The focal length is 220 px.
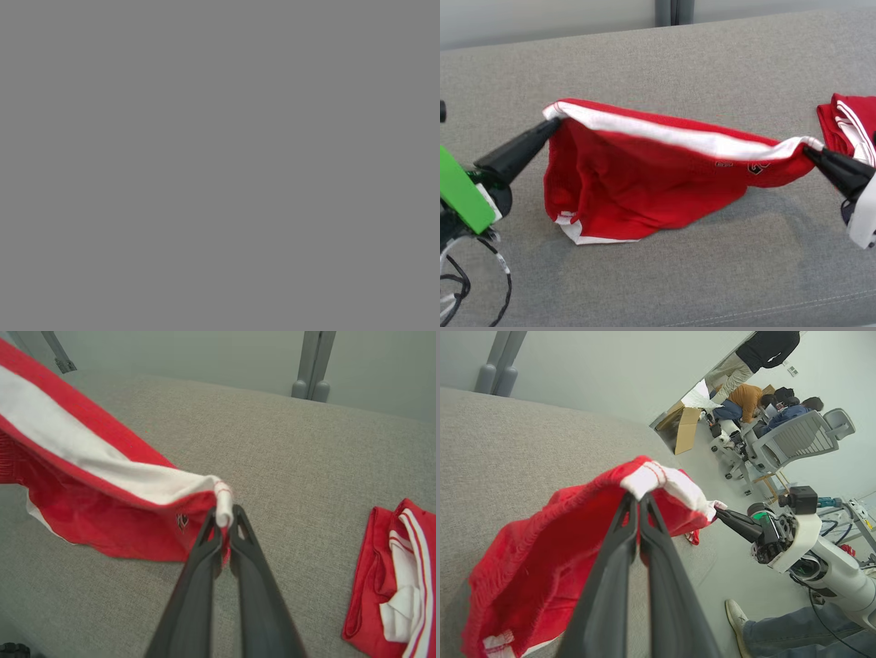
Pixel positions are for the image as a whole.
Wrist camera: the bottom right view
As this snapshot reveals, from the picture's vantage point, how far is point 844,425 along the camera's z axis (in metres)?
1.661

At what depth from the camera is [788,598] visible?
1833 mm

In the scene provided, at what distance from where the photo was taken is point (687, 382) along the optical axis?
1099 millimetres

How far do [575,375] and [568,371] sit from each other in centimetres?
3.0

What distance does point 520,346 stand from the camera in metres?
0.503

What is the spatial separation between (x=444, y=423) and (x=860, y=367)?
373.3 cm

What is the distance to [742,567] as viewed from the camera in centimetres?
148.8

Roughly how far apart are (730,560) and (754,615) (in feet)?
1.018

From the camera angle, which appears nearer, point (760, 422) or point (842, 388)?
point (760, 422)

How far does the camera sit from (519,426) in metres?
0.318

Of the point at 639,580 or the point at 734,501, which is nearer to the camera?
the point at 639,580

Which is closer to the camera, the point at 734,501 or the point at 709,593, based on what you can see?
the point at 709,593

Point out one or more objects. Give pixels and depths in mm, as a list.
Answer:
- office chair [795,439]: 1900 mm
- cardboard box [686,428]: 1681 mm
- shoe [736,614]: 1083 mm

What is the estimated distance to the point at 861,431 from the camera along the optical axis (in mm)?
2764

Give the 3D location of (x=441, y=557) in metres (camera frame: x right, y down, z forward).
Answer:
(-0.204, 0.060, 0.182)

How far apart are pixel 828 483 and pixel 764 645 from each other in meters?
2.747

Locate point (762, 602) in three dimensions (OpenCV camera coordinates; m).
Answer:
(0.643, 0.668, 1.464)

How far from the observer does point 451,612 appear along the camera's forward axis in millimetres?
172
